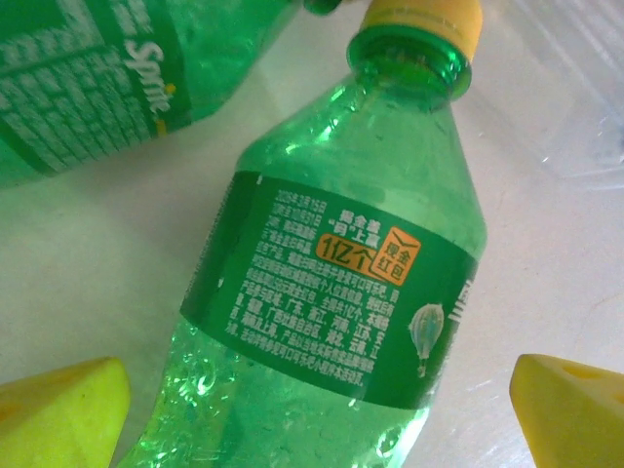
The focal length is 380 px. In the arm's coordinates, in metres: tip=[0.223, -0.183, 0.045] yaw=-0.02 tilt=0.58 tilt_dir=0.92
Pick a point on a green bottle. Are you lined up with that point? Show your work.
Green bottle: at (332, 292)
Where the gripper would land: (318, 376)
Error right in the image ≈ -0.007 m (measured parallel to the ground, though from here the point appears right of the landing spot)
Error up in the image ≈ 0.025 m
Image right, in the arm's axes = (cos(yaw), sin(yaw)) = (cos(-0.02), sin(-0.02)) = (1.000, -0.020)
Image up, in the arm's axes = (-sin(yaw), cos(yaw)) = (0.020, 1.000)
Move = error right × image right + error up × image up = -0.007 × (1.000, -0.020) + 0.025 × (0.020, 1.000) = (-0.007, 0.025) m
New position = tip + move = (0.223, -0.183) + (-0.007, 0.025) = (0.216, -0.158) m
Distance to move = √((-0.007)² + 0.025²) = 0.026 m
Lined up (within 0.02 m)? 0.026 ≥ 0.02, so no
